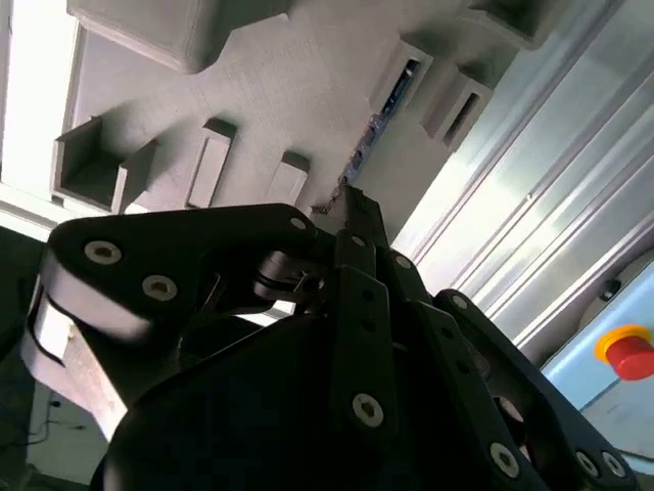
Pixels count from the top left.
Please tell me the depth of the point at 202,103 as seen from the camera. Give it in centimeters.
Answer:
Around 22.6 centimeters.
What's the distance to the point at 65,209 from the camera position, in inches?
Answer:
I'd estimate 10.8 inches.
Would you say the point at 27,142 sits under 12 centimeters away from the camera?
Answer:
Nope
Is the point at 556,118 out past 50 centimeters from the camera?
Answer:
Nope
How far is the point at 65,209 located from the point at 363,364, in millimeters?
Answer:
The distance is about 275 millimeters.
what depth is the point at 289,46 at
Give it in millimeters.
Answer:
Depth: 209 millimeters.
